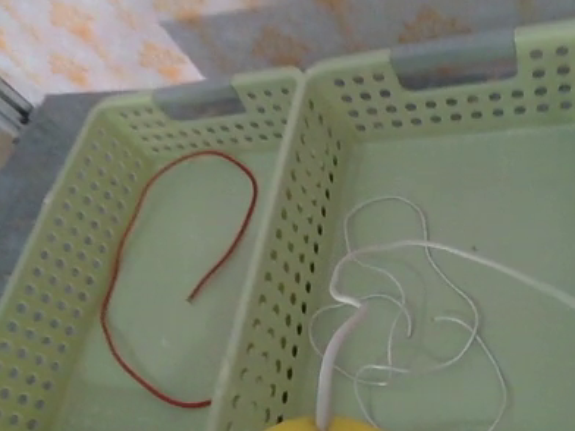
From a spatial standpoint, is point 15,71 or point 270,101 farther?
point 15,71

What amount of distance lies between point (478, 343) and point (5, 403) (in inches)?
13.09

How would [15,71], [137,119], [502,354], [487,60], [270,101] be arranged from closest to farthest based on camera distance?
[502,354] < [487,60] < [270,101] < [137,119] < [15,71]

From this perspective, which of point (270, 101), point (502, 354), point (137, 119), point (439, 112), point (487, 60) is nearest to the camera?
point (502, 354)

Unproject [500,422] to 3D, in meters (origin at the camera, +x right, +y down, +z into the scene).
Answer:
(0.119, 0.115, 0.307)

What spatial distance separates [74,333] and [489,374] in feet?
1.068

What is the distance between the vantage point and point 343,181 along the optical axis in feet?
1.446

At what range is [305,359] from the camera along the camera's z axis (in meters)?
0.375

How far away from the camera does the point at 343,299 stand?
381 mm

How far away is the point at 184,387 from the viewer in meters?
0.417

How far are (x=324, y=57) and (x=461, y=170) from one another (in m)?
0.174

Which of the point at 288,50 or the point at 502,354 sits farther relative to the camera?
the point at 288,50

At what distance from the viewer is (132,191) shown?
0.534 m

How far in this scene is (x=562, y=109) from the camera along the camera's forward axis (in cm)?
37.3

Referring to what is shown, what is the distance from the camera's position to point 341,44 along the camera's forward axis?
1.596 feet

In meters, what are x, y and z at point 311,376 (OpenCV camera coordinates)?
(0.016, 0.105, 0.373)

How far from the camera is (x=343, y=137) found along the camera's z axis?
44.5 cm

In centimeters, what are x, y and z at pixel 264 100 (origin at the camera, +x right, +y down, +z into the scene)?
(-1.7, -8.8, 44.6)

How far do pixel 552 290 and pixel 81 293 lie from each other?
1.189 feet

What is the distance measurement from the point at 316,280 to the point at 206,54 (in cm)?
27.7

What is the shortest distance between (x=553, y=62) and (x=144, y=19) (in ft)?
1.217

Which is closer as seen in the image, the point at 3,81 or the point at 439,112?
the point at 439,112

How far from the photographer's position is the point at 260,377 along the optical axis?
33.3 centimetres
